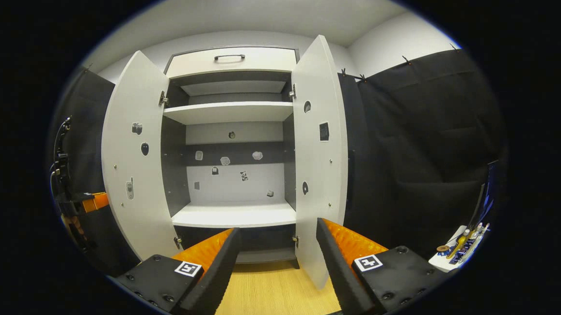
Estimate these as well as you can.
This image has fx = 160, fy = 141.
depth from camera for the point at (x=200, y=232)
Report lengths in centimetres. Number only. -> 59.8
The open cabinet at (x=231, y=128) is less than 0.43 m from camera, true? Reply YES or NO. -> NO
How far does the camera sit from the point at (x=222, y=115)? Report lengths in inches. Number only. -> 22.6
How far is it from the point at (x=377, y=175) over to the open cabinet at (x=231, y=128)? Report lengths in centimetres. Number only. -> 116.4
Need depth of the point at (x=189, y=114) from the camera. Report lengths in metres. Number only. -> 0.509
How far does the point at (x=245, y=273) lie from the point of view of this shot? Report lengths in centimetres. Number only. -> 51.4
